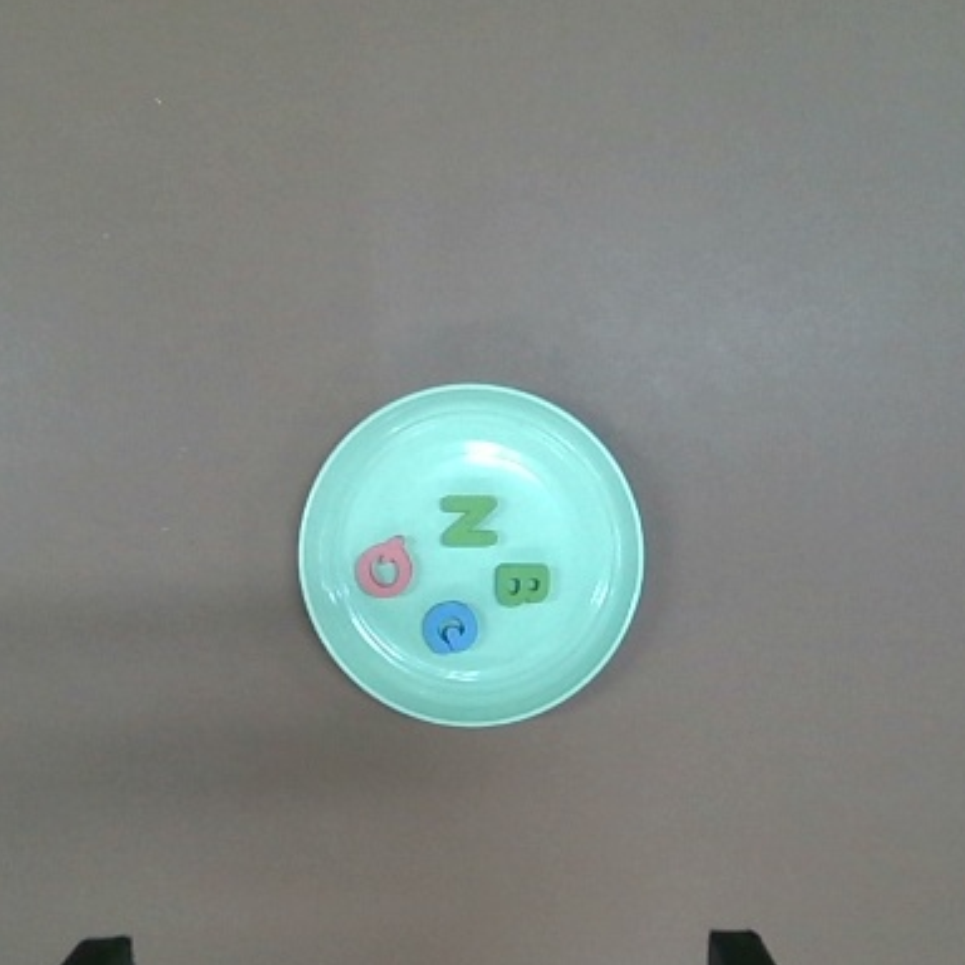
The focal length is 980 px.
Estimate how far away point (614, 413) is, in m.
0.57
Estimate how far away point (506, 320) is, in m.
0.56
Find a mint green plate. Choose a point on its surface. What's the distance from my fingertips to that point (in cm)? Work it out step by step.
Where the fingertips would meet: at (421, 951), depth ≈ 16.4 cm
Mint green plate: at (471, 523), depth ≈ 57.7 cm
Forward = object depth - fingertip depth = 57.7 - 16.4 = 41.3 cm
Right of the fingertips ≈ 0.2 cm
Down from the fingertips ≈ -10.3 cm
Distance = √(forward² + right² + down²) = √(41.3² + 0.2² + (-10.3)²) = 42.6 cm
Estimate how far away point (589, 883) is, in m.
0.61
